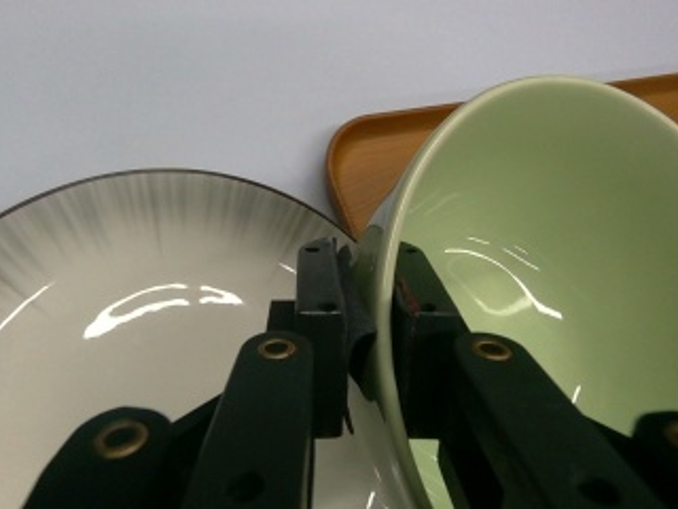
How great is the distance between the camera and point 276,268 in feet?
0.615

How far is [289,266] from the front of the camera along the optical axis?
0.188 metres

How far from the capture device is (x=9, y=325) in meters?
0.148

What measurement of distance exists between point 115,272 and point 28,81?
10.0cm

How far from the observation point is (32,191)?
0.578 ft

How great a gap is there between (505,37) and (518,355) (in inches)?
11.94

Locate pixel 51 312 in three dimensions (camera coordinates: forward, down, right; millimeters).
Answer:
(156, 21, -102)

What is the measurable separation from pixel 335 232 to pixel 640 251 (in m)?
0.099

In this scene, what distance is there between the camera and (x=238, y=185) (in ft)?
0.577

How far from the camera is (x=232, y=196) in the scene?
0.581ft

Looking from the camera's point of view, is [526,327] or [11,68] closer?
[526,327]

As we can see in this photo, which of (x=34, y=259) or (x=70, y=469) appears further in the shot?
(x=34, y=259)

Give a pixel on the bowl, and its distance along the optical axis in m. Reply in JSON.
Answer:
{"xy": [583, 276], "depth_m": 0.143}

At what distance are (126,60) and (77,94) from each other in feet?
0.097

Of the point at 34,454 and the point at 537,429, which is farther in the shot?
the point at 34,454

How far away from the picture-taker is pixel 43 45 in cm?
19.9

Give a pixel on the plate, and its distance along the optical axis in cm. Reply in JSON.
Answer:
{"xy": [73, 308], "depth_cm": 15.9}

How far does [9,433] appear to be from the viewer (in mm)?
141

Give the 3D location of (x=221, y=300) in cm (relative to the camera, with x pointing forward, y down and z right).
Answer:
(18.0, 1.8, -4.7)
